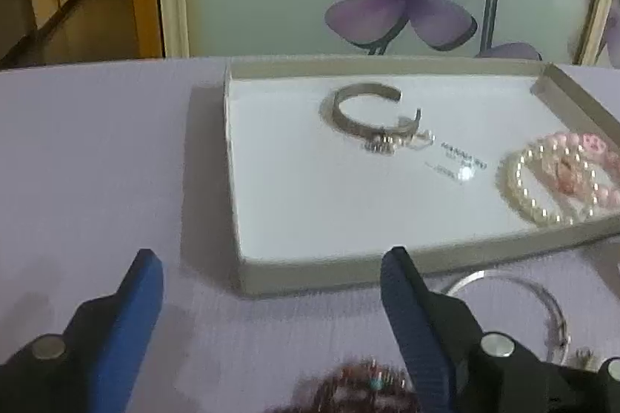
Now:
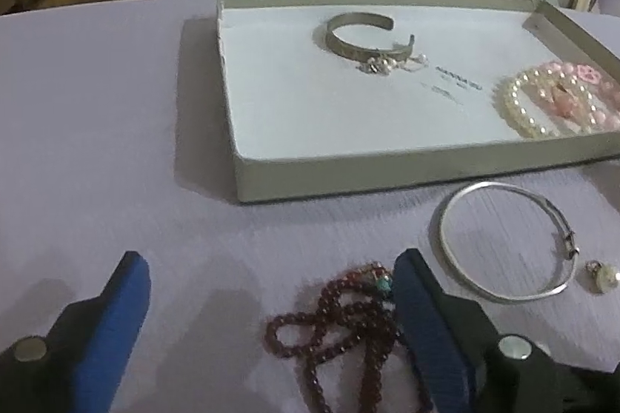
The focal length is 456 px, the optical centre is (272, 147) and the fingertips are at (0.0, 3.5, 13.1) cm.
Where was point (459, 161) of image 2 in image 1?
[457, 256]
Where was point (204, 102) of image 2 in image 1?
[210, 185]
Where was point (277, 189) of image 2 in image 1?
[280, 282]
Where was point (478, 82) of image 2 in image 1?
[482, 159]
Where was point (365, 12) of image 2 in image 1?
[373, 82]
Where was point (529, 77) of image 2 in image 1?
[534, 152]
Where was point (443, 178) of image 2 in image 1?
[442, 268]
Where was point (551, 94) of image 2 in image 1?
[555, 170]
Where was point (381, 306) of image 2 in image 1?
[373, 403]
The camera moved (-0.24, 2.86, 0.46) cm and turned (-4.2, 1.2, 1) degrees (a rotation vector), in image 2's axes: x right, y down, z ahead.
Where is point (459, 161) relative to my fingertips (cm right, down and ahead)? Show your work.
In image 1: (457, 256)
Lens distortion: too large to triangulate
Estimated depth ≈ 19.9 cm
Right of the camera ≈ 8.7 cm
Down from the camera ≈ 0.7 cm
From the fingertips = (right, down, depth) − fingertips = (8.7, 0.7, 19.9) − (0.0, 3.5, 13.1) = (8.7, -2.8, 6.8) cm
Between the fingers? no
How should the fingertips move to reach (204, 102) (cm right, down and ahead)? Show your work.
In image 1: (210, 185)
Lens distortion: small
Corrected for the turn = (210, 185) rotated by (4.2, -1.2, -1) degrees = (201, 153)
Disparity in y = 153 − 102 = 51 px
Pixels from centre = 153 − 147 = 6 px
Depth = (focal length × move down − pixels from centre × move ahead) / disparity = (456 × 2.86 − 6 × 0.46) / 51 = (1304.16 − 2.76) / 51 = 1301.4 / 51 = 25.5 cm
Right of the camera = (x − centre x) × depth / focal length = (204 − 272) × 25.5 / 456 = -3.8 cm
Down from the camera = (y − centre y) × depth / focal length = (102 − 147) × 25.5 / 456 = -2.5 cm
From the fingertips = (right, down, depth) − fingertips = (-3.8, -2.5, 25.5) − (0.0, 3.5, 13.1) = (-3.8, -6.0, 12.4) cm
Between the fingers? no
